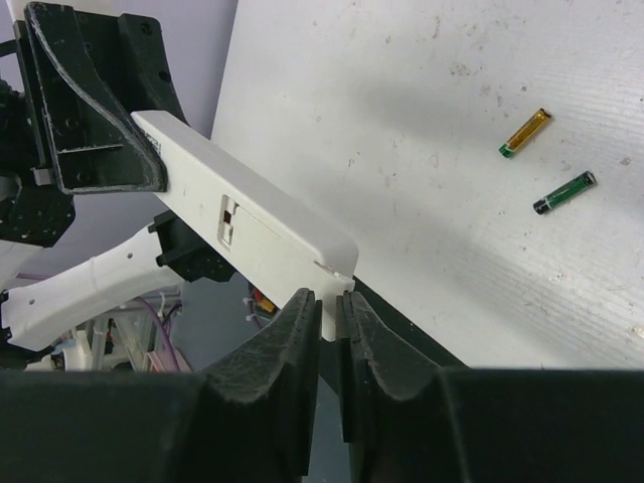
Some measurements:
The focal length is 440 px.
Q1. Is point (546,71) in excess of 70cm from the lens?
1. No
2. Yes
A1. 1

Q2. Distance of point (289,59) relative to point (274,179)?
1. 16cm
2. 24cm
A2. 1

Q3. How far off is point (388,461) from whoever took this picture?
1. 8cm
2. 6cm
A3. 2

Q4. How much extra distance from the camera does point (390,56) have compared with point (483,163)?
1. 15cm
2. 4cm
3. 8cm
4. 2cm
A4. 3

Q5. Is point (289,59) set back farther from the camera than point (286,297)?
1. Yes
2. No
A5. 1

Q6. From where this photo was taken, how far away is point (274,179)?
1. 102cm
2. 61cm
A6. 2

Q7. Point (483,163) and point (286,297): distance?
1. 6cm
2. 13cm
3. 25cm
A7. 3

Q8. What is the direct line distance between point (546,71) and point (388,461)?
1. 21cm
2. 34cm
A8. 2

